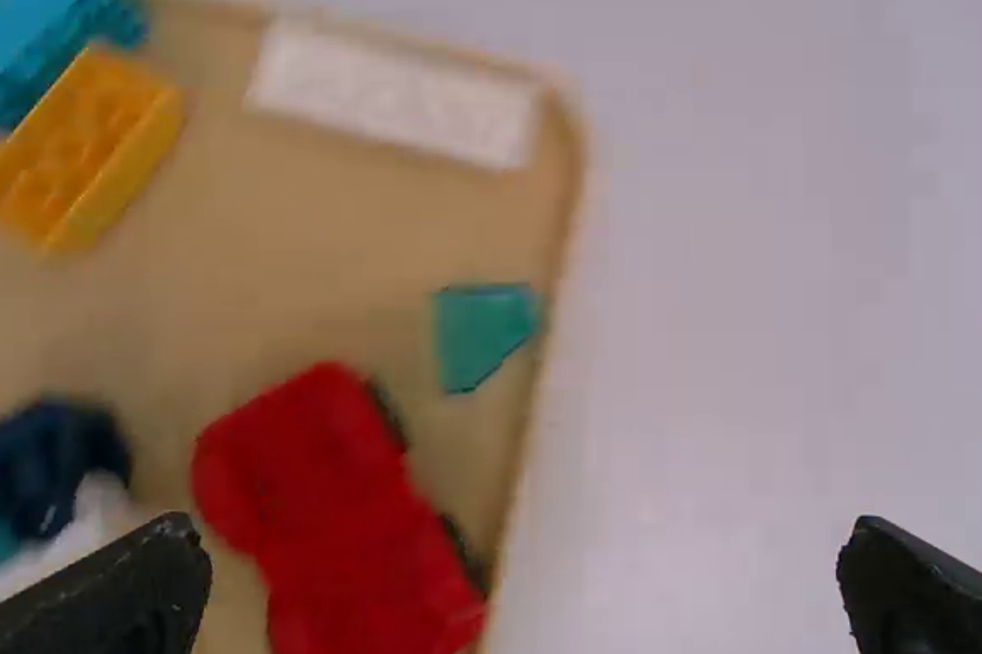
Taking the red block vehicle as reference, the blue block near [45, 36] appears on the left side in the photo.
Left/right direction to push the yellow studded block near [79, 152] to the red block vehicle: right.
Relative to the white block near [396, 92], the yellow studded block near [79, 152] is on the left in the image.
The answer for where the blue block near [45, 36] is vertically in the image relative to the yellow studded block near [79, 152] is up.
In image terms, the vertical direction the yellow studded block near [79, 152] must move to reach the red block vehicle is down.
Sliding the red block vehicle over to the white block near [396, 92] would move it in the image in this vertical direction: up.
